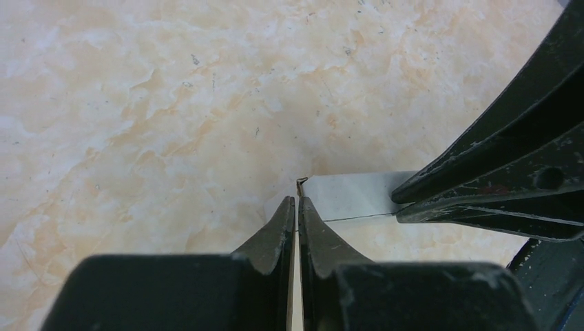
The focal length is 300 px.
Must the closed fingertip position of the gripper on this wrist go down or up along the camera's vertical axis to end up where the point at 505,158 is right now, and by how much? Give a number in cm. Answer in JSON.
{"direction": "up", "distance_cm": 2.3}

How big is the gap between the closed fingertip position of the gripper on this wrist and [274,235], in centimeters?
5.6

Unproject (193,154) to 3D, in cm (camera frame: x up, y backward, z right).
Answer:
(0.9, -22.7, -7.9)

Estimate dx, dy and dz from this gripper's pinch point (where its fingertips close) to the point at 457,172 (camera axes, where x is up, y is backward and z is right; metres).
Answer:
(0.016, 0.005, 0.079)

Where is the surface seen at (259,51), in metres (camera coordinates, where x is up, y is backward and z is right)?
(0.106, -0.276, -0.034)

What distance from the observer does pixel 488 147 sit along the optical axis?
5.05 inches

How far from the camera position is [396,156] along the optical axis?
28.6 centimetres

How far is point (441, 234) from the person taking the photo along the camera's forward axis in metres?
0.274

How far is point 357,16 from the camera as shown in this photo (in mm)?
333

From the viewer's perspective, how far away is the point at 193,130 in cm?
23.3

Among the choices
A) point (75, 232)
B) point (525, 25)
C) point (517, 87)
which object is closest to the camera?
point (517, 87)

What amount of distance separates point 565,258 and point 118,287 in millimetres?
416

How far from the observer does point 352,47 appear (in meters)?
0.314

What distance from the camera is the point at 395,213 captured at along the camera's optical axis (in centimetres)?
17.2

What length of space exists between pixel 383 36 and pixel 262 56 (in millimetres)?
150

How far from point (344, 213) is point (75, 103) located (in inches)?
8.05

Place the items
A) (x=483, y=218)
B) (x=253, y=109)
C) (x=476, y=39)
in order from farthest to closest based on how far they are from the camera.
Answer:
(x=476, y=39) > (x=253, y=109) > (x=483, y=218)

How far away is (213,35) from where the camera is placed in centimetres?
26.6

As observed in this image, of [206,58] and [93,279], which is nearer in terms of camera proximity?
[93,279]

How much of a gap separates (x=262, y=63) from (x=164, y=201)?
0.148 meters

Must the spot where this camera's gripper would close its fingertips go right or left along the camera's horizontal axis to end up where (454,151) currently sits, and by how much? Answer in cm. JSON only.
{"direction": "right", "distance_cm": 7.4}

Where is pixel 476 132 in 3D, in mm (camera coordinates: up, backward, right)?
(15, -131, 80)

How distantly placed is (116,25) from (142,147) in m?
0.110

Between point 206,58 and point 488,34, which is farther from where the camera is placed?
point 488,34

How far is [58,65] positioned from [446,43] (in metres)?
0.399

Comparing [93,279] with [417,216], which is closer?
[93,279]

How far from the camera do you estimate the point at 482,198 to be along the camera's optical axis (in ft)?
0.409
